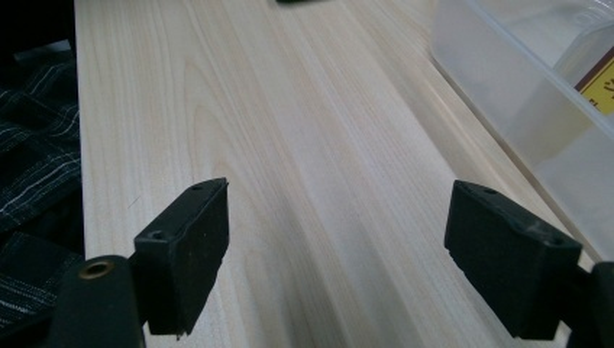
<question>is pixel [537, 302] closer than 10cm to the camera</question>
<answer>yep</answer>
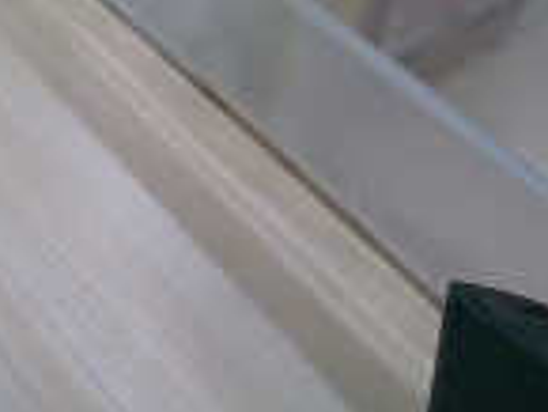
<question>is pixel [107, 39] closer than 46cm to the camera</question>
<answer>yep</answer>
